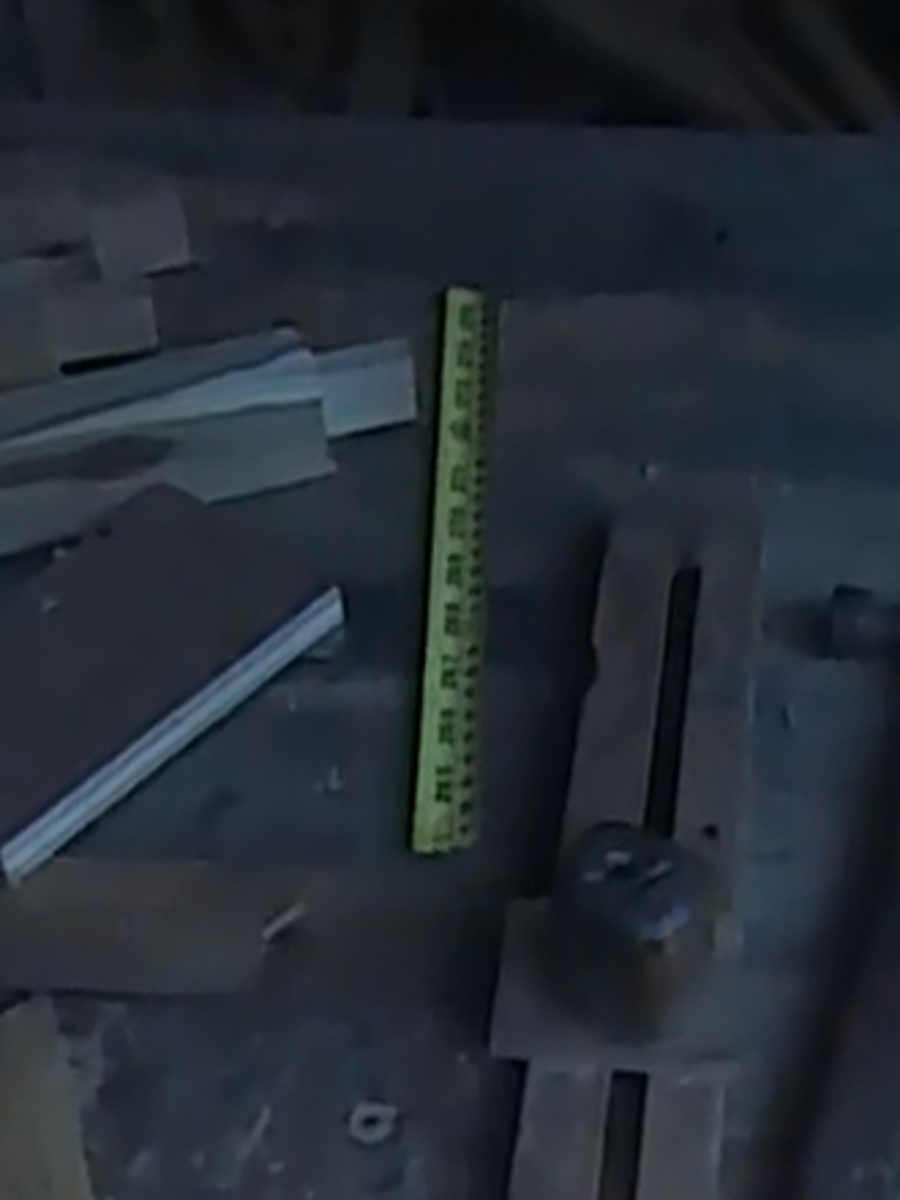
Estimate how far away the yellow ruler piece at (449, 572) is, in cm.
70.8
